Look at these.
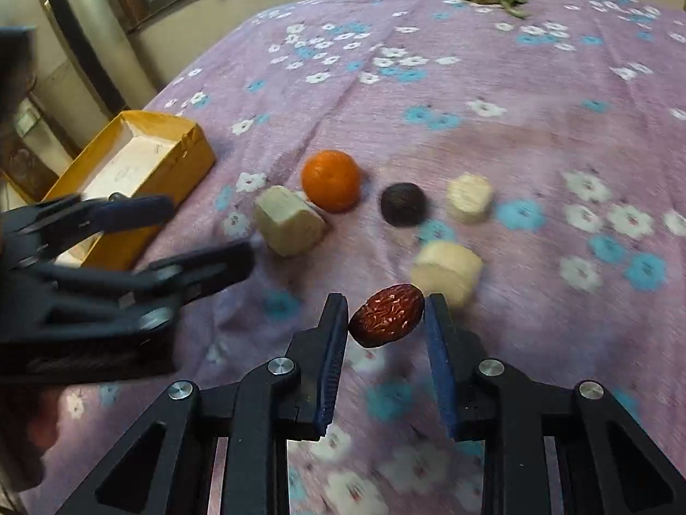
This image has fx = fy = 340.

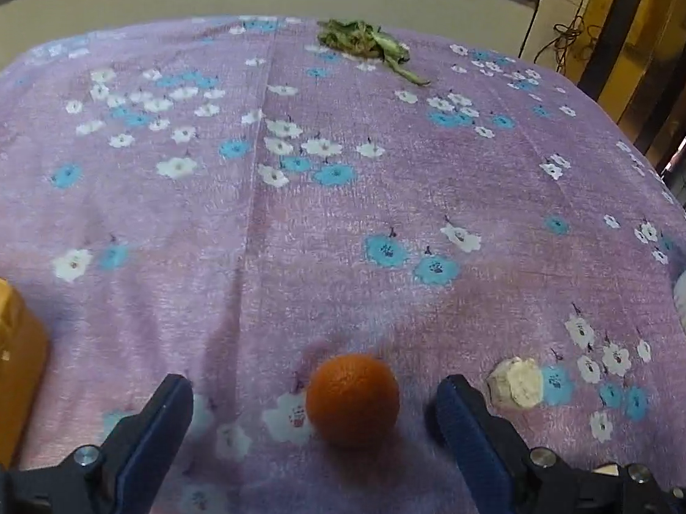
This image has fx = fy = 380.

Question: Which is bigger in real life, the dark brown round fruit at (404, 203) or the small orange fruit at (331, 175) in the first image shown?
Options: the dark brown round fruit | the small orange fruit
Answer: the small orange fruit

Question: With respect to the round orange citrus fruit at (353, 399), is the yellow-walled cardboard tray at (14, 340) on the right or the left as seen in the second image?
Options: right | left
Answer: left

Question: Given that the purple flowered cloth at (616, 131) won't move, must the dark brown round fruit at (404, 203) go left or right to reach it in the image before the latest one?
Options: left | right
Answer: right

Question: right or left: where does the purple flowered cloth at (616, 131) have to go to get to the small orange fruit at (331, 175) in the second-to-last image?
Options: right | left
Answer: left

